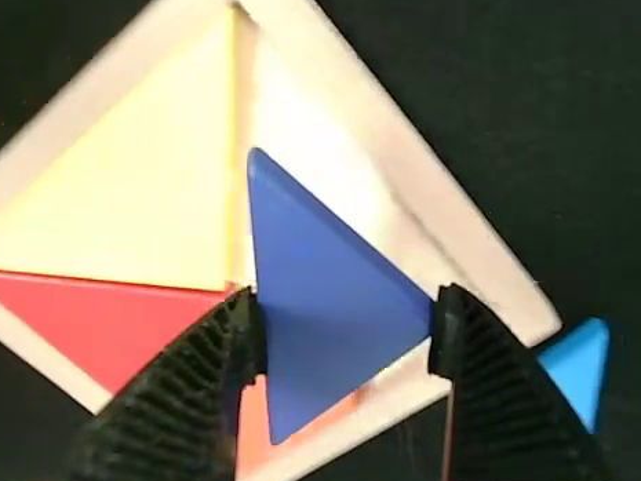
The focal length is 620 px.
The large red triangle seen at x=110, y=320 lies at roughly 17.8 cm from the camera.
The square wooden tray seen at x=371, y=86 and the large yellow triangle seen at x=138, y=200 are 6.5 cm apart.
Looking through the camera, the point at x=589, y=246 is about 15.5 cm away.
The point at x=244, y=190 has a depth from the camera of 15.8 cm.
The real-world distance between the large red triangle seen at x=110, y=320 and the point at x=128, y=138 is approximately 5.4 cm.
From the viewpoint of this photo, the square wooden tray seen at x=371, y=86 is 14.0 cm away.
